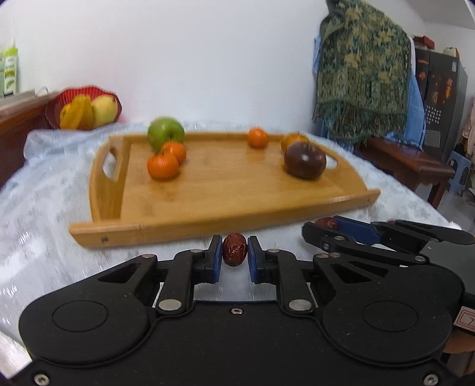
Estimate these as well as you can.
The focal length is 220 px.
[INFO] the dark purple fruit near (304, 160)_width: 0.064m
[INFO] the bamboo tray near (230, 185) to the dark purple fruit near (304, 160) dist: 0.112m
[INFO] the patterned cloth near (363, 77) depth value: 0.707m
